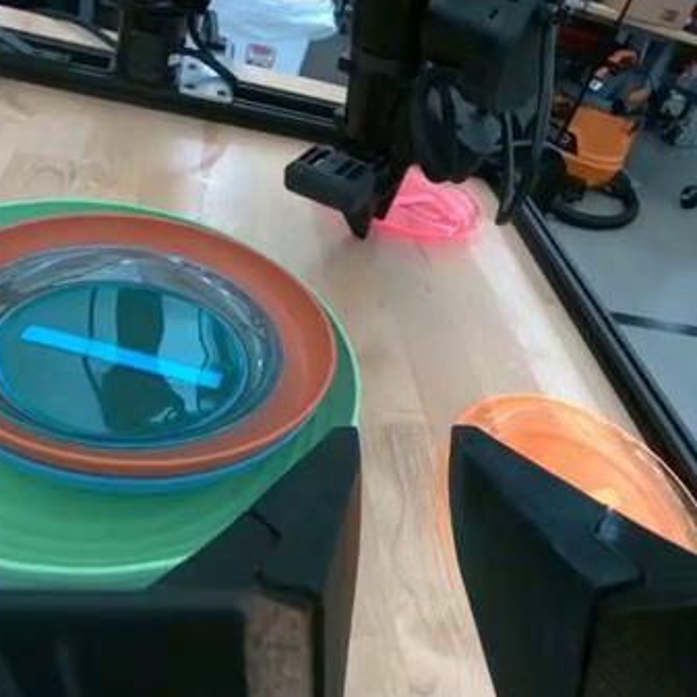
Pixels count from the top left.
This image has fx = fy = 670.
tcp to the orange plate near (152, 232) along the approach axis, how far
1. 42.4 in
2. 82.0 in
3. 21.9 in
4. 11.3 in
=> 4
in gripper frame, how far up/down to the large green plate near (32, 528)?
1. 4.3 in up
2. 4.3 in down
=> 2
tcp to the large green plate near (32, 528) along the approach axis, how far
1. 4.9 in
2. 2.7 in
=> 1
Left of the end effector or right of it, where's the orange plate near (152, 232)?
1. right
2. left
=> 2
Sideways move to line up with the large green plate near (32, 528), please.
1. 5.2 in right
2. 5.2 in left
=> 2
